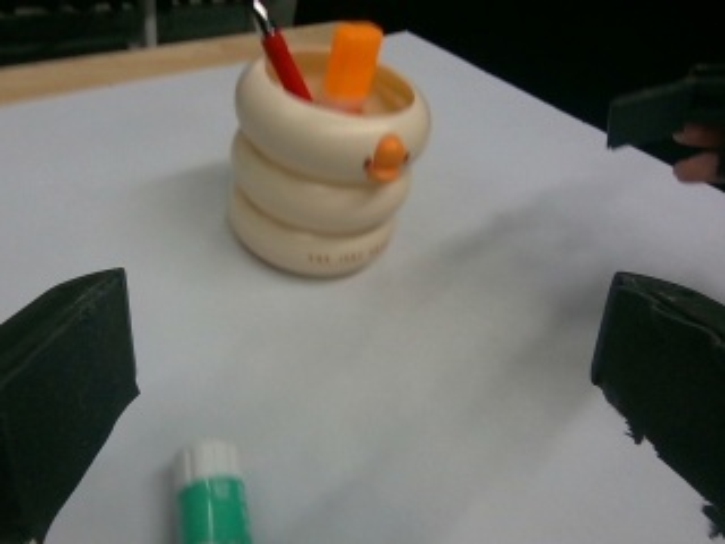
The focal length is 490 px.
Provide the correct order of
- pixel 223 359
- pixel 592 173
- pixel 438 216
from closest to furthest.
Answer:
pixel 223 359 → pixel 438 216 → pixel 592 173

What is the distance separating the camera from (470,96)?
538 mm

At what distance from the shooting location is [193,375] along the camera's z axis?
0.22 meters

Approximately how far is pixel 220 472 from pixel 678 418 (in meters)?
0.14

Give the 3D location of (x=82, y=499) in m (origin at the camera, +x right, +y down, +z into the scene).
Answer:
(-0.104, 0.085, 0.172)

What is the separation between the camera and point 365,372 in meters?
0.25

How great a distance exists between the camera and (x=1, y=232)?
0.25 metres

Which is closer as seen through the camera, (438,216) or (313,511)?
(313,511)

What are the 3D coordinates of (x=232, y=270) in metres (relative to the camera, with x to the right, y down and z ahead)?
(-0.074, -0.001, 0.273)

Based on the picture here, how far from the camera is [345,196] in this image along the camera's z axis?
24.3 cm

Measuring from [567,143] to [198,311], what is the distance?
41.6 centimetres

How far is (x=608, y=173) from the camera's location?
0.48 meters

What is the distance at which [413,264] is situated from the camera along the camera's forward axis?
12.49 inches

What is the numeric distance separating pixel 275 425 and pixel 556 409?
0.15 metres

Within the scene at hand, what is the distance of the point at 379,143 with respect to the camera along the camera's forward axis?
0.23m

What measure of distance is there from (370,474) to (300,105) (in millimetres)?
165

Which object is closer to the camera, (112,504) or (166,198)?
(112,504)

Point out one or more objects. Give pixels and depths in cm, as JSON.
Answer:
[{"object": "glue stick", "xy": [214, 499], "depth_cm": 16.3}]
